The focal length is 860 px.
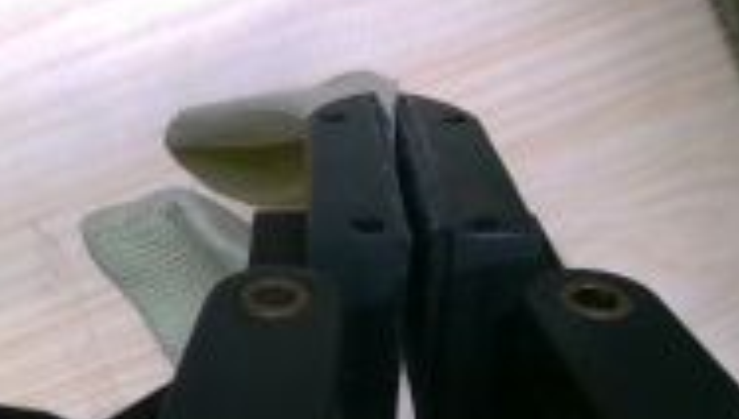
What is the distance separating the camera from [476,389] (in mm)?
88

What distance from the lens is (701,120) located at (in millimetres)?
242

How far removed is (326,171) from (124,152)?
15.1 cm

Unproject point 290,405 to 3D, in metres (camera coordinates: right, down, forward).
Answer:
(-0.006, 0.014, 0.064)

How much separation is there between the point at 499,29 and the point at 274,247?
0.161m

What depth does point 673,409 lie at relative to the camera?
64 mm

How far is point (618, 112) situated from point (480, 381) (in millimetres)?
169

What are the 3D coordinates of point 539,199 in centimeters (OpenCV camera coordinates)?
(4.7, -0.3, 23.9)

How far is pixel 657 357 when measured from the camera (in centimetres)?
7.0

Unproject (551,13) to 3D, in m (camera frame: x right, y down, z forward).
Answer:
(0.051, -0.055, 0.241)

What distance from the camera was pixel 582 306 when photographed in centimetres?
7.7

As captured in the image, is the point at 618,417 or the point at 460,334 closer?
the point at 618,417

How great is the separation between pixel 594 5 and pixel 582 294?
0.180 metres

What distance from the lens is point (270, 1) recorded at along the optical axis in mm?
238

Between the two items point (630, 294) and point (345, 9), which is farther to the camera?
point (345, 9)

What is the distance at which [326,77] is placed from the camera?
0.780 feet

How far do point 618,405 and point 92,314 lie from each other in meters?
0.194

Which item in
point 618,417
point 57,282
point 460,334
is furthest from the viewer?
point 57,282

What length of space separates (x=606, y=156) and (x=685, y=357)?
6.97 inches

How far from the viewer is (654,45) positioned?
9.52 inches

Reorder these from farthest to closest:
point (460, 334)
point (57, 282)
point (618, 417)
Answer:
point (57, 282)
point (460, 334)
point (618, 417)

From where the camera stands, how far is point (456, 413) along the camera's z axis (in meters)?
0.089
